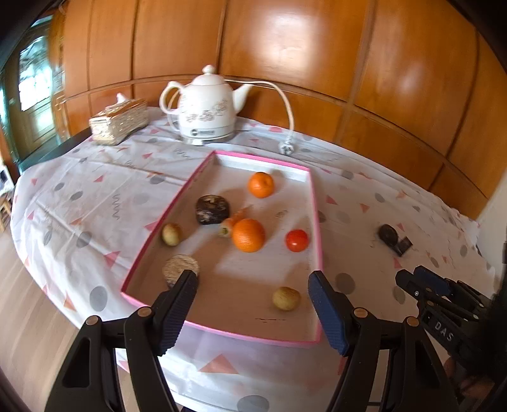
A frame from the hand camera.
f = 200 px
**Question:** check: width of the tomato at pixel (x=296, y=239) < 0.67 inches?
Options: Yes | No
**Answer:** No

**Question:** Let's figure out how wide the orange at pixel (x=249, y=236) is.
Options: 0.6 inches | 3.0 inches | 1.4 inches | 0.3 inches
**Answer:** 1.4 inches

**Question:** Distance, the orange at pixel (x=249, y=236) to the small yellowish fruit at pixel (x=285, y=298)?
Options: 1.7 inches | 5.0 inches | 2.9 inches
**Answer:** 2.9 inches

